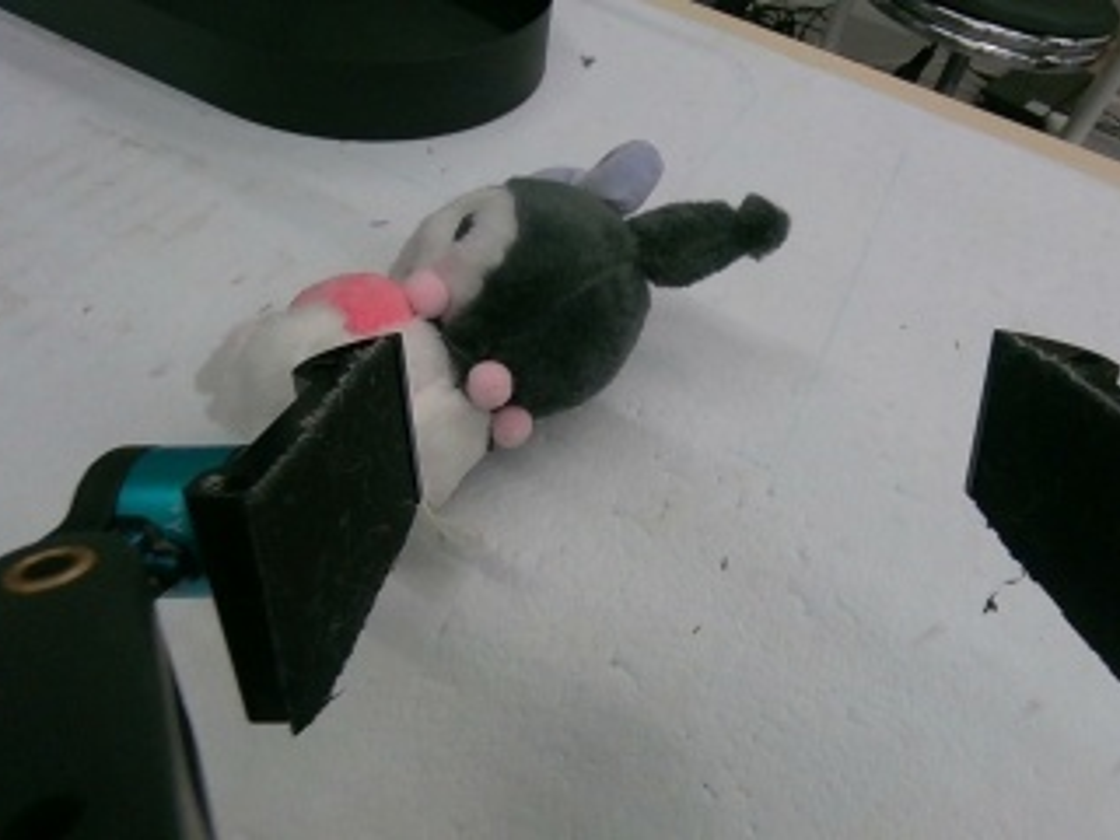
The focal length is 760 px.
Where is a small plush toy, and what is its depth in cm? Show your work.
Location: (512, 288)
Endpoints: (438, 213), (556, 412)
Apparent span = sqrt((556 - 438)^2 + (412 - 213)^2) = 231 px
Actual span ≈ 5.2 cm
Depth = focal length * actual span / apparent span = 760 * 5.2 / 231 = 17.1 cm
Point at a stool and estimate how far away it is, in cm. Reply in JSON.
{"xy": [1037, 36], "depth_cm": 87.4}
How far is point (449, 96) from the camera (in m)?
0.274
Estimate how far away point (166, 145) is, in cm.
25.3
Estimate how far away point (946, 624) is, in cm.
18.7
